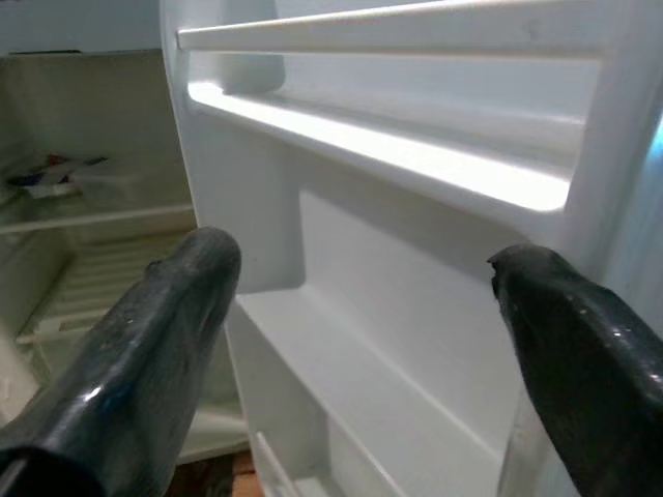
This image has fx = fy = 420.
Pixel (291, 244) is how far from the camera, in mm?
Close to 422 mm.

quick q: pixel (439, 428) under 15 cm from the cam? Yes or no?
no

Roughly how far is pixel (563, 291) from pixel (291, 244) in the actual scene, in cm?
Just about 35.7 cm.

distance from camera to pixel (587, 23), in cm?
Depth: 8.8 cm.

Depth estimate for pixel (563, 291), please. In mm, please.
That's 74 mm.

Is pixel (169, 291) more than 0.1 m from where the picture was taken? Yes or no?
no

